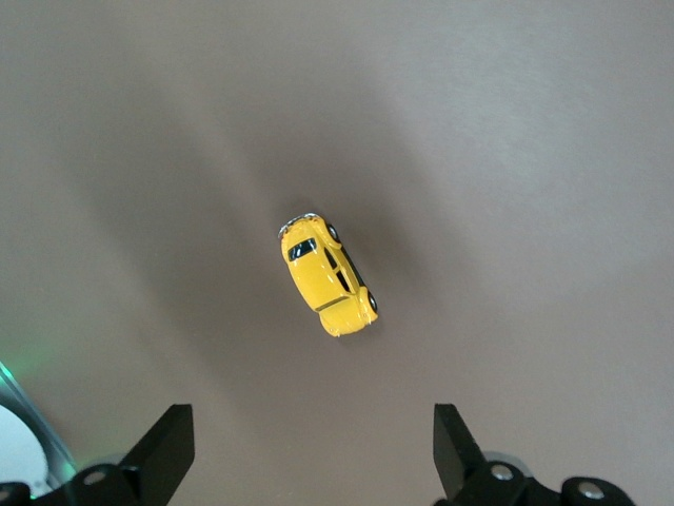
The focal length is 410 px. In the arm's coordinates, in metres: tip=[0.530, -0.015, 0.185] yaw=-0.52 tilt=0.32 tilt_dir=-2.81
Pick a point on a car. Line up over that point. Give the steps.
Car: pixel (326, 276)
Where the gripper would land: (377, 258)
Offset right in the image ≈ -0.034 m
Offset up in the image ≈ -0.005 m
Image right, in the arm's axes = (cos(yaw), sin(yaw)) = (cos(-0.52), sin(-0.52)) = (0.868, -0.497)
Image up, in the arm's axes = (-sin(yaw), cos(yaw)) = (0.497, 0.868)
Move = offset right × image right + offset up × image up = -0.034 × (0.868, -0.497) + (-0.005) × (0.497, 0.868) = (-0.032, 0.013) m
Goal = tip + move = (0.530, -0.015) + (-0.032, 0.013) = (0.498, -0.002) m
Length of the move = √((-0.032)² + 0.013²) = 0.035 m
Already lined up (within 0.02 m)? 0.035 ≥ 0.02, so no
